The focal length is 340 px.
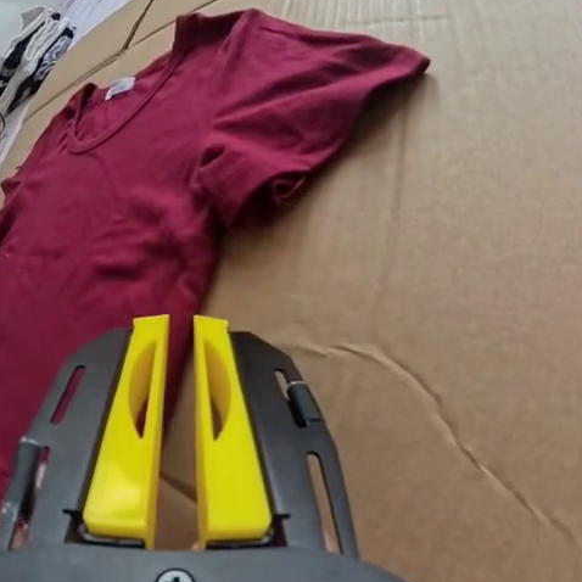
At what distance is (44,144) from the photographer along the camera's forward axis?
40.4 centimetres

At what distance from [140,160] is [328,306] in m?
0.201

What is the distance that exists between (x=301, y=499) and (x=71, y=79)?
2.352 feet

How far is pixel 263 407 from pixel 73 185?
336 millimetres

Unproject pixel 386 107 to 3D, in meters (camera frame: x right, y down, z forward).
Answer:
(0.055, -0.094, 0.170)

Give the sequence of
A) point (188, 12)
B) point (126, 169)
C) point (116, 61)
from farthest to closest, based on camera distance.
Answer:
point (116, 61)
point (188, 12)
point (126, 169)

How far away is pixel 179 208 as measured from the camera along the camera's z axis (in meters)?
0.206

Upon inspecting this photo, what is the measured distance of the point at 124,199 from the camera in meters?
0.242

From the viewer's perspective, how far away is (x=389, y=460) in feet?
0.395

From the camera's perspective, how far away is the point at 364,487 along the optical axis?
0.120 meters

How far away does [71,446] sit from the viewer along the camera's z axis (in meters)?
0.058

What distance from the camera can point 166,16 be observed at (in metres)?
0.362

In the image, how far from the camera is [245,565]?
44 mm

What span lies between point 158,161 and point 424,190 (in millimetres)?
187

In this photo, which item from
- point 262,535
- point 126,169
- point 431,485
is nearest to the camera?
point 262,535

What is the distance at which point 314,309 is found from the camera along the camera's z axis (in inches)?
6.03

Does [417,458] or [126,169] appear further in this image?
[126,169]

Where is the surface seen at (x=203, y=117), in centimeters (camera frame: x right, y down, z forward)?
(-5.5, -12.6, 22.7)

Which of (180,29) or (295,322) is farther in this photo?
(180,29)

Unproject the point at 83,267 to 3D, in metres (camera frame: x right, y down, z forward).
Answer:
(-0.164, -0.022, 0.240)

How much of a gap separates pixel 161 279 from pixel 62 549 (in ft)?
0.565

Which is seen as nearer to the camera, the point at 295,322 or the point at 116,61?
the point at 295,322

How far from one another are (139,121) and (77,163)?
102 mm
